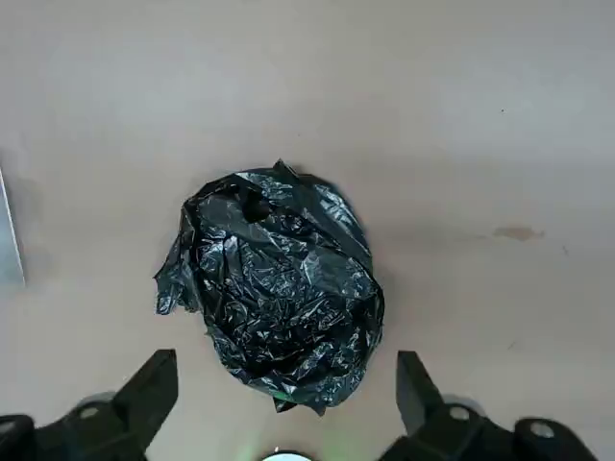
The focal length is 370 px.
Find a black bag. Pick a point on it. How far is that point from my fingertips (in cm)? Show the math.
Where the fingertips would meet: pixel (289, 356), depth ≈ 15.6 cm
Black bag: pixel (281, 298), depth ≈ 61.2 cm
Forward = object depth - fingertip depth = 61.2 - 15.6 = 45.6 cm
Right of the fingertips ≈ -3.8 cm
Down from the fingertips ≈ 5.2 cm
Straight-line distance = √(forward² + right² + down²) = √(45.6² + (-3.8)² + 5.2²) = 46.1 cm
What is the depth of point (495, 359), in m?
0.662
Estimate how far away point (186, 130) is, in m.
0.546
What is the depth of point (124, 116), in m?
0.540
